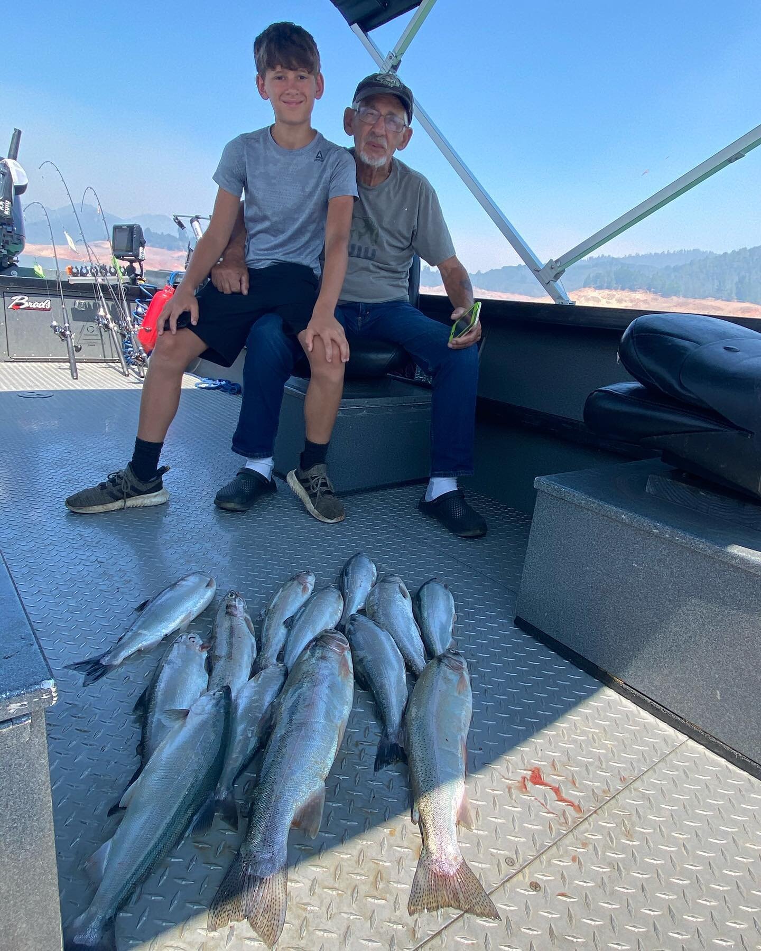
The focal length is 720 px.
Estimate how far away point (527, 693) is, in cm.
135.5
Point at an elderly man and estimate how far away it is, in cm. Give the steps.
Pixel: (376, 317)
Opposite edges: (342, 518), (399, 81)
Size in pixels = √((399 - 342)² + (518 - 81)²) = 441 px
Physical size ≈ 125.3 cm
Distance from the camera = focal length × physical size / size in pixels = 720 × 125.3 / 441 = 204.6 cm
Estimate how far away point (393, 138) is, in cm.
208.9
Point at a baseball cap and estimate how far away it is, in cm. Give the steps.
Pixel: (385, 90)
Opposite edges: (360, 82), (414, 99)
Size in pixels = √((414 - 360)² + (99 - 82)²) = 57 px
Physical size ≈ 16.0 cm
Distance from the camera = focal length × physical size / size in pixels = 720 × 16.0 / 57 = 202.1 cm
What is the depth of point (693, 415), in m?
1.349
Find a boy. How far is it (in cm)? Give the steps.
Pixel: (275, 281)
Opposite edges: (161, 502), (309, 34)
Size in pixels = √((309 - 161)² + (502 - 34)²) = 491 px
Physical size ≈ 134.0 cm
Distance from the camera = focal length × physical size / size in pixels = 720 × 134.0 / 491 = 196.5 cm
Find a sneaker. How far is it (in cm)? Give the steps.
Pixel: (120, 493)
Opposite edges: (66, 504), (163, 485)
Size in pixels = √((163 - 66)² + (504 - 485)²) = 99 px
Physical size ≈ 25.7 cm
Distance from the camera = focal length × physical size / size in pixels = 720 × 25.7 / 99 = 186.9 cm
